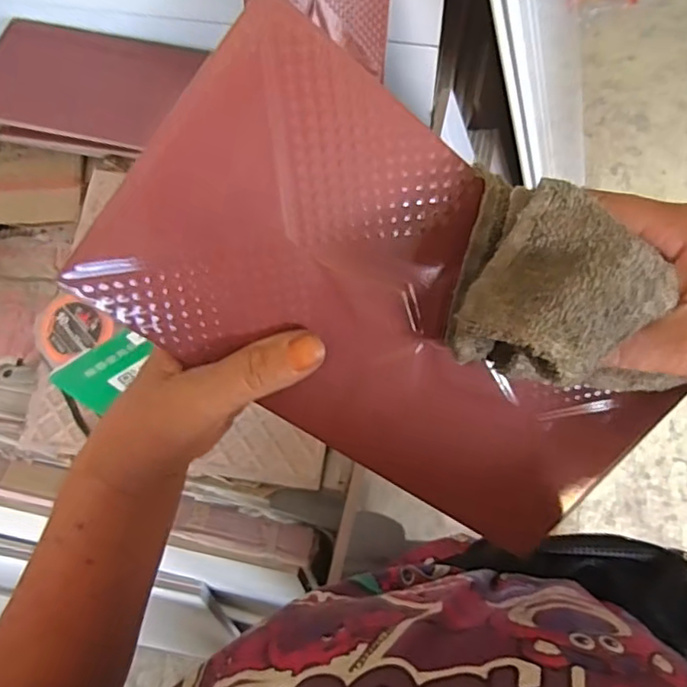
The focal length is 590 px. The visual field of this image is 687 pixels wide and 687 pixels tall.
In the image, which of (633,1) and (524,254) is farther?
(633,1)

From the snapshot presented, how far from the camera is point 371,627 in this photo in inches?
11.18

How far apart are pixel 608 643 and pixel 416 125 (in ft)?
0.764

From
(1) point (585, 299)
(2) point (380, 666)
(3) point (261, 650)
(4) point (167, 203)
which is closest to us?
(1) point (585, 299)

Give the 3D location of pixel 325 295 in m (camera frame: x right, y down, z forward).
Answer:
(-0.007, -0.021, 0.249)

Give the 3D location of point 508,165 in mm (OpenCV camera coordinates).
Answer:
(207, -224, 719)

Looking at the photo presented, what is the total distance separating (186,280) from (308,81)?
9.3 centimetres

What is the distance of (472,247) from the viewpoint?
24.2 cm

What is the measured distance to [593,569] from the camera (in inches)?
16.05

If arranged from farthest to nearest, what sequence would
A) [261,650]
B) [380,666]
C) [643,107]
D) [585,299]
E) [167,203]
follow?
[643,107] > [261,650] > [380,666] > [167,203] > [585,299]

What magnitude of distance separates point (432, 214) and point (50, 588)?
249 millimetres

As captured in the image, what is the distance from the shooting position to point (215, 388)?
0.797 ft

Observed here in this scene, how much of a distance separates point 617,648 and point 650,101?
6.056 ft

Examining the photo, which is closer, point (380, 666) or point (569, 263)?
point (569, 263)

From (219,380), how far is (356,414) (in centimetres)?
7.0

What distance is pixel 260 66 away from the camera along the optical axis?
20.5 cm

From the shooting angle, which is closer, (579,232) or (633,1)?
(579,232)

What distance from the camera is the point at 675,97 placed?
168.5 centimetres

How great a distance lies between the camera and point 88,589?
0.293 meters

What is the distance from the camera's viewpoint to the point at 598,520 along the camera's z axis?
52.03 inches

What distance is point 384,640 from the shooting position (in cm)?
27.2

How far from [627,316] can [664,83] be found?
1898 mm

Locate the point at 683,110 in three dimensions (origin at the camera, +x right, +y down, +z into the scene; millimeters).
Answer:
(1011, -692, 1669)
